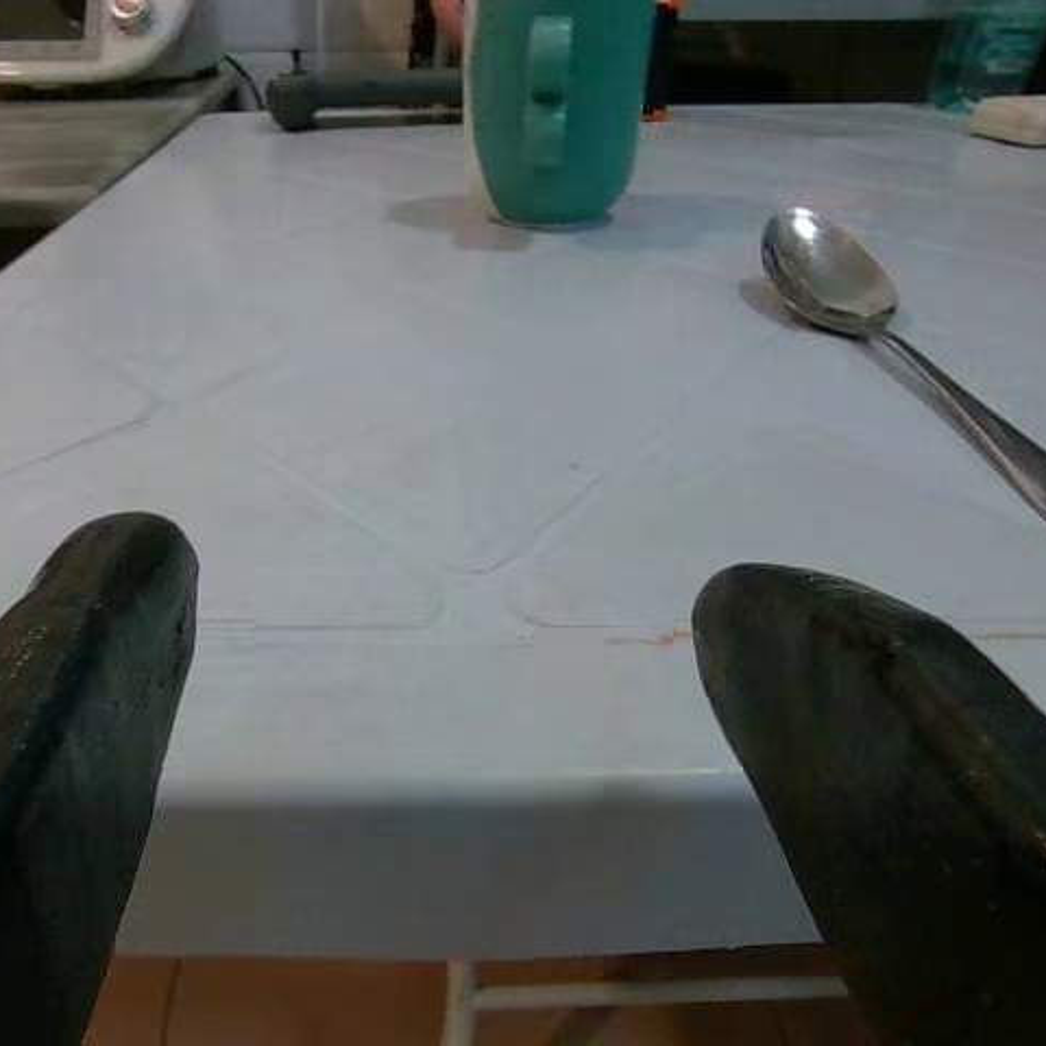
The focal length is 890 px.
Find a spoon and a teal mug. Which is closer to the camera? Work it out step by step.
Spoon: pixel (826, 277), depth ≈ 28.9 cm
Teal mug: pixel (552, 66), depth ≈ 34.1 cm
Comparison: 28.9 < 34.1
Closer to the camera: spoon
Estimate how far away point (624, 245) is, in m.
0.378
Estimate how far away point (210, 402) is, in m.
0.246
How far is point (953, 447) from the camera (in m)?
0.221
